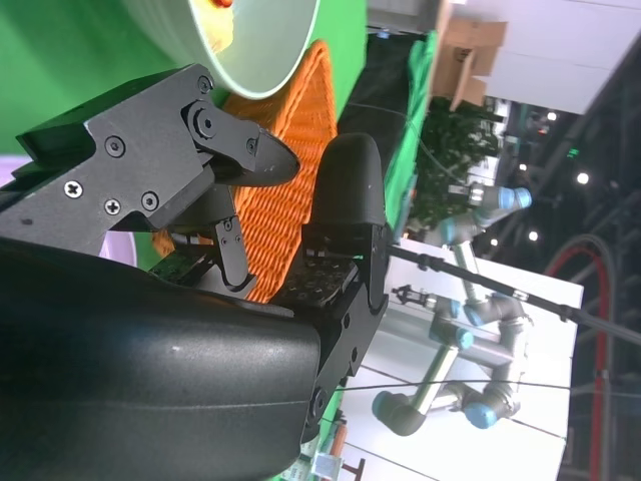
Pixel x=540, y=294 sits 2.0 m from the camera.
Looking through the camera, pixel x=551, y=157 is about 5.1 m away.
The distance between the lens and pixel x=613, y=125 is 4.5 m.
